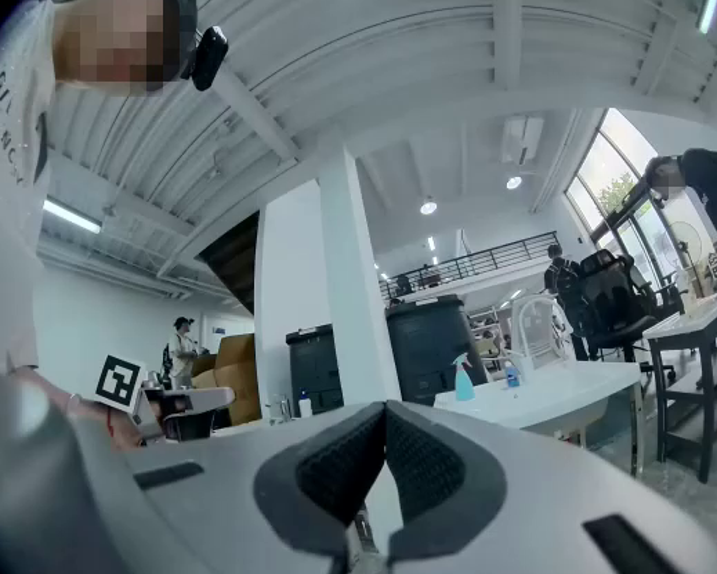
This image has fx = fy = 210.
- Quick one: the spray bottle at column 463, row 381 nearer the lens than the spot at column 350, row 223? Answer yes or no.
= Yes.
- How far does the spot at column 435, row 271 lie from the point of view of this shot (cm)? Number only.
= 636.7
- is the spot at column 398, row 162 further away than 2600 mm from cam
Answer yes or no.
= Yes.
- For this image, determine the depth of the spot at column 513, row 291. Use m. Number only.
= 5.486
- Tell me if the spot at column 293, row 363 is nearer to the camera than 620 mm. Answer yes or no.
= No.
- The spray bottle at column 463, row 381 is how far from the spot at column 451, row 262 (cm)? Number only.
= 616.6
